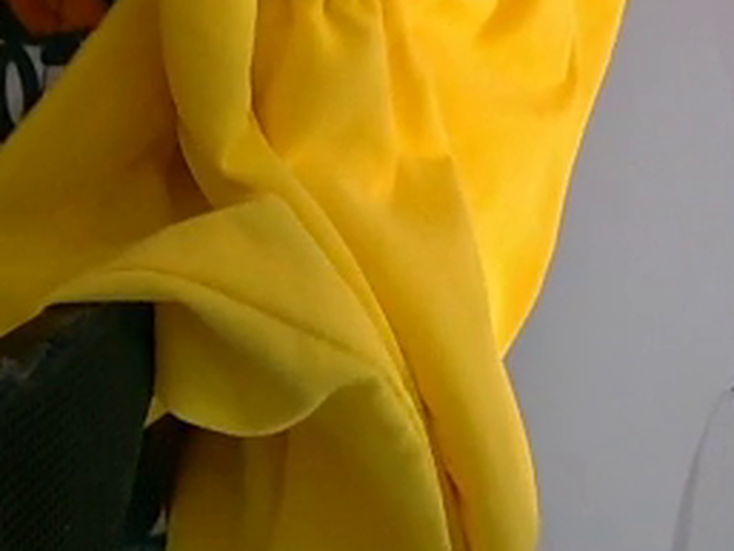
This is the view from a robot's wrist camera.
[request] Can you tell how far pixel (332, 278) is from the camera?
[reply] 5.7 inches
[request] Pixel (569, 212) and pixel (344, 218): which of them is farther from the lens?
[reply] Pixel (569, 212)
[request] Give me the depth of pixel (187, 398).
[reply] 5.8 inches
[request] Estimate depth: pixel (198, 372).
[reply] 5.7 inches
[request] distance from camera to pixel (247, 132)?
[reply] 5.9 inches
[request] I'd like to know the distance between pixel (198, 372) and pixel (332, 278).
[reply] 0.8 inches
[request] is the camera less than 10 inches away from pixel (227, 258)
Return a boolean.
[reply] True
